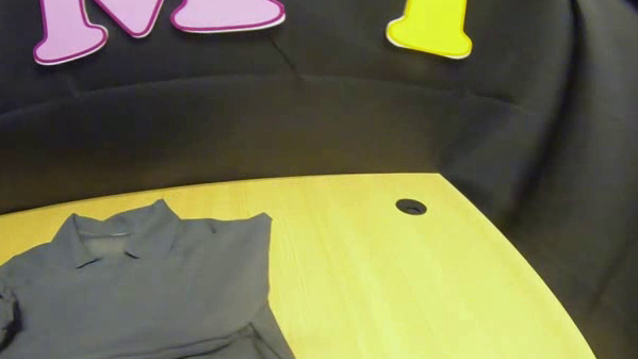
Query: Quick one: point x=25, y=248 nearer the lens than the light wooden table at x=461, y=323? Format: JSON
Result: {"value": false}
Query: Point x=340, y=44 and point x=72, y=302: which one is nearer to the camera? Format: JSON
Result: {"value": "point x=72, y=302"}
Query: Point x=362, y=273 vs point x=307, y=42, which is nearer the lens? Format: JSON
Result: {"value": "point x=362, y=273"}
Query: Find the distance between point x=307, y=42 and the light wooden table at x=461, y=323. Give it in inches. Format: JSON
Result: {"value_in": 17.7}
